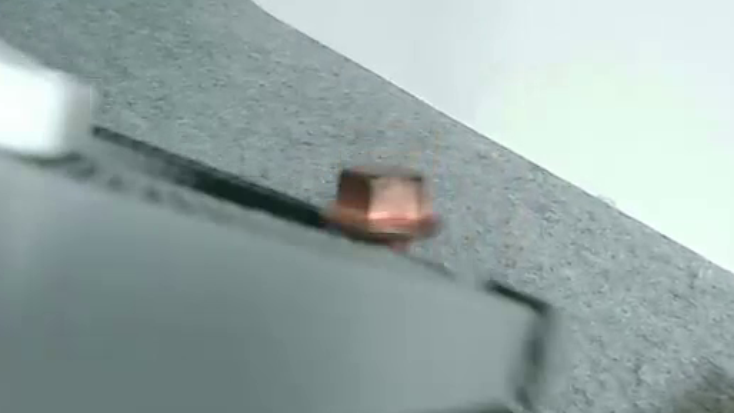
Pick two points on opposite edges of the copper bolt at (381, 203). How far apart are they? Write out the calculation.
Physical size ~ 1.2 cm
Opposite edges: (381, 169), (381, 242)
Size in the image = 242 - 169 = 73 px
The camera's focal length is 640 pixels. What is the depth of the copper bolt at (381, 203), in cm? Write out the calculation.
Distance = focal length * physical size / size in the image = 640 * 1.2 / 73 = 10.5 cm
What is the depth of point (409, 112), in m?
0.537
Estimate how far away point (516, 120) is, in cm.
51.5
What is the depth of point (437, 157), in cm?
48.0
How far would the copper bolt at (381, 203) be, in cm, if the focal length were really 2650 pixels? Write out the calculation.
Distance = focal length * physical size / size in the image = 2650 * 1.2 / 73 = 43.6 cm
